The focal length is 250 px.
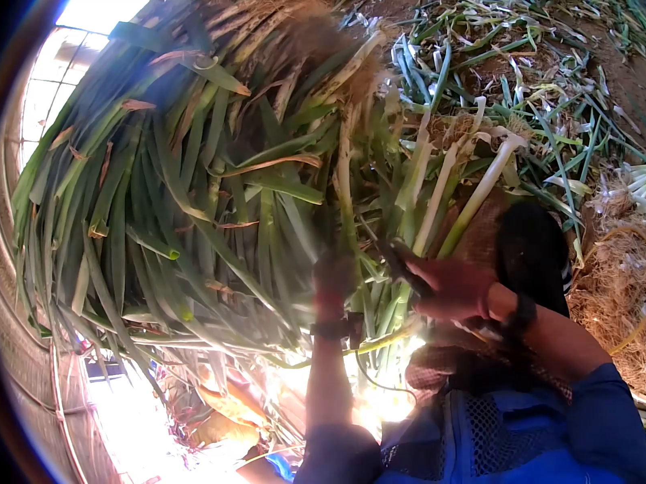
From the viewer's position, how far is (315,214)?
1.780 ft

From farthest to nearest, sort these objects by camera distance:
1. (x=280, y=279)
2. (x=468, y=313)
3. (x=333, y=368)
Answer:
(x=280, y=279)
(x=333, y=368)
(x=468, y=313)

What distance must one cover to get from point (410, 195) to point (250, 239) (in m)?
0.36

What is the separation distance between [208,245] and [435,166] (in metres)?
0.51

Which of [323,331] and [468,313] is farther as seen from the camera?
[323,331]

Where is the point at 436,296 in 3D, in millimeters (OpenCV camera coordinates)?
(159, 78, 318)

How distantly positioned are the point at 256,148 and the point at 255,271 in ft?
0.89

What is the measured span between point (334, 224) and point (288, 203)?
14.4 cm

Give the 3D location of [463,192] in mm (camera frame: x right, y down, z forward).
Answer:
(305, -113, 475)

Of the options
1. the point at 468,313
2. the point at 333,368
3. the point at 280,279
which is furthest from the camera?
the point at 280,279

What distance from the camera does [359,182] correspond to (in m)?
0.58

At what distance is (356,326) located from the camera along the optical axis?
16.26 inches

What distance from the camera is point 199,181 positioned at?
41.1cm

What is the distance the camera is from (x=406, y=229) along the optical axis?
20.61 inches

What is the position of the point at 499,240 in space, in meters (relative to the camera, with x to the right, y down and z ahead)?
(0.310, -0.004, 0.357)

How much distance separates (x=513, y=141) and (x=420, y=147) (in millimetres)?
218

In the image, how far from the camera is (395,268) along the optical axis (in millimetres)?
375

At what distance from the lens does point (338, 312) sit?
0.41m

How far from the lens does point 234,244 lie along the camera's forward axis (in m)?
0.50

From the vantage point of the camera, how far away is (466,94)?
27.07 inches

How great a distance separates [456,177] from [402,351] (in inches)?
16.94

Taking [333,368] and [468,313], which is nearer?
[468,313]
